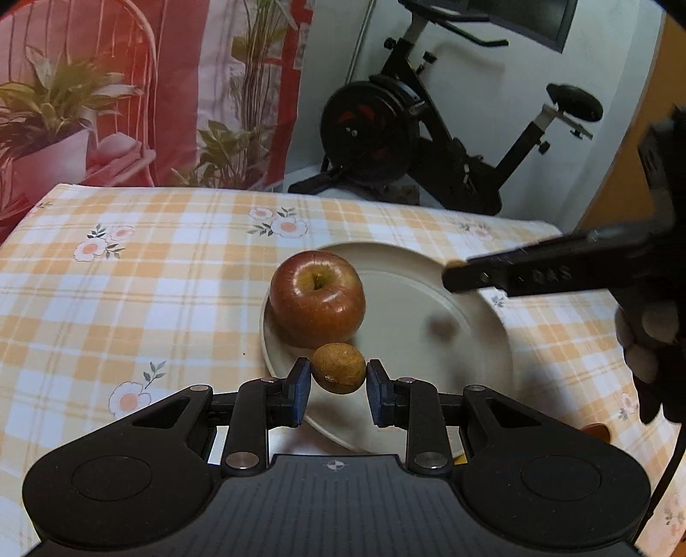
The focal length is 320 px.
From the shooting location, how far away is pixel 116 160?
0.431 m

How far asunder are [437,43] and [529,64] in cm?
42.2

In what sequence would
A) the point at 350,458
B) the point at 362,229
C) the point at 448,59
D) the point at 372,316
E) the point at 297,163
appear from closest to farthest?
1. the point at 350,458
2. the point at 372,316
3. the point at 362,229
4. the point at 448,59
5. the point at 297,163

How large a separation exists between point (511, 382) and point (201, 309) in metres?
0.244

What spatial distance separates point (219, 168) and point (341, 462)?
2.579 feet

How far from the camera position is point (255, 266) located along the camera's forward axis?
0.919 feet

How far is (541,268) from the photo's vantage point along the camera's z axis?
0.433 ft

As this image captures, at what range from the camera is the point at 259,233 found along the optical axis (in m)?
0.316

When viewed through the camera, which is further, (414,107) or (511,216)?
(511,216)

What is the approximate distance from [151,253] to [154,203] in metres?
0.096

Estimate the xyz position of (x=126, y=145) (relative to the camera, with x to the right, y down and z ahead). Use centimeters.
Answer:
(-37.1, -25.7, 43.5)

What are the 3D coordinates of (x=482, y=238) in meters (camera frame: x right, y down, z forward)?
(0.204, -0.072, 0.409)

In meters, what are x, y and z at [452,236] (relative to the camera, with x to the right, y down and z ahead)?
(0.150, -0.070, 0.391)

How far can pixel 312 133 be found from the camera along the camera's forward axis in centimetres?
141.5

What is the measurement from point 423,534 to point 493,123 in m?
1.476

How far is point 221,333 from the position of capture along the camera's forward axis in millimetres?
223

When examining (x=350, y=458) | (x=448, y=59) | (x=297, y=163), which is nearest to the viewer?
(x=350, y=458)

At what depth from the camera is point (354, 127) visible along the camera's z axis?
1230 millimetres

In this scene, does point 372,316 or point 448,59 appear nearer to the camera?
point 372,316

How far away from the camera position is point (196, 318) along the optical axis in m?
0.228

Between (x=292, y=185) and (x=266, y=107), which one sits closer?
(x=266, y=107)

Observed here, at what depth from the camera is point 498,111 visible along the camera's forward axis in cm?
107.8

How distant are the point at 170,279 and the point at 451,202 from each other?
1.160m
